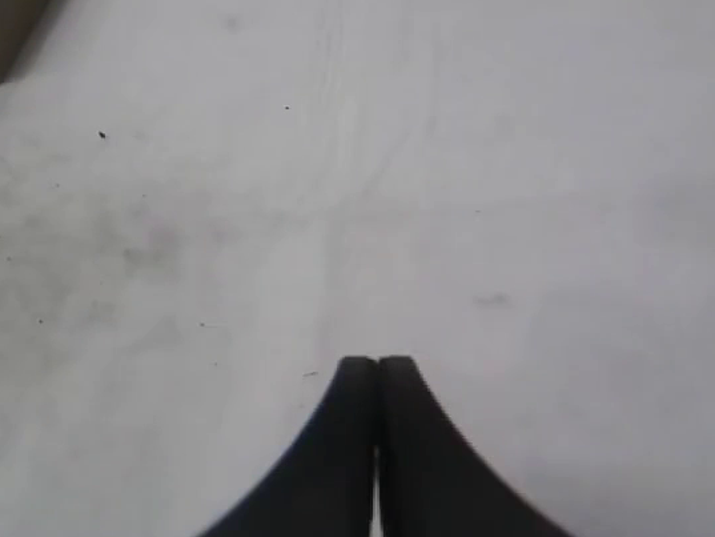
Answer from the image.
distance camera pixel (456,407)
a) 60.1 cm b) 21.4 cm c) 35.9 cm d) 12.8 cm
b) 21.4 cm
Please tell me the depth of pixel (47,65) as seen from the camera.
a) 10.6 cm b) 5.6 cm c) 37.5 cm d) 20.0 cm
c) 37.5 cm
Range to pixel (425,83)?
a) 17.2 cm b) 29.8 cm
b) 29.8 cm
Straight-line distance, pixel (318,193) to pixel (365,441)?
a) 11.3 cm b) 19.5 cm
b) 19.5 cm
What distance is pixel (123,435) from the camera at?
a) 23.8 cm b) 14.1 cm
a) 23.8 cm
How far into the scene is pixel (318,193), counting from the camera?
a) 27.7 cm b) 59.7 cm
a) 27.7 cm
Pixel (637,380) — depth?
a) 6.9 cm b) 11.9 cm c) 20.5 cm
c) 20.5 cm
